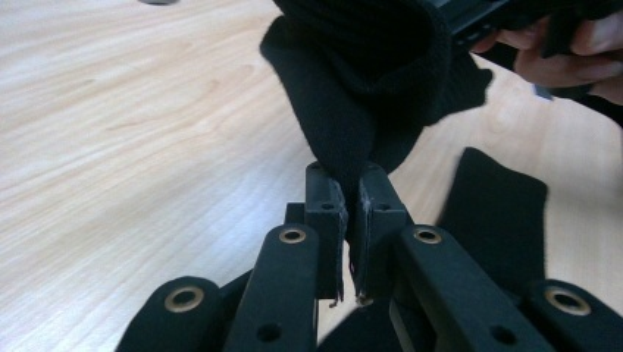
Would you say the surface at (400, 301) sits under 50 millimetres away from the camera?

no

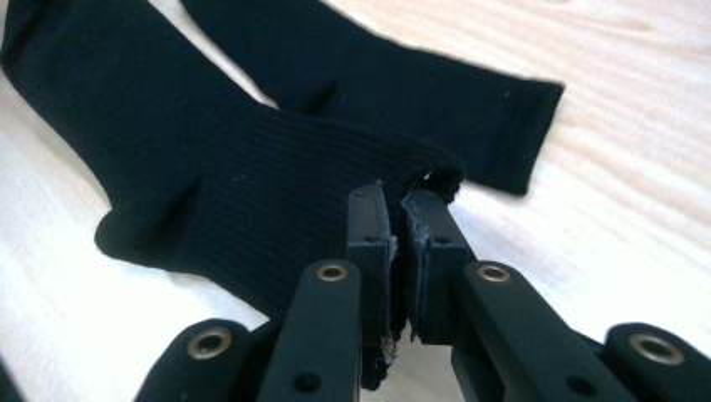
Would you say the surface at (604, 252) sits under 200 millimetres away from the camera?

yes

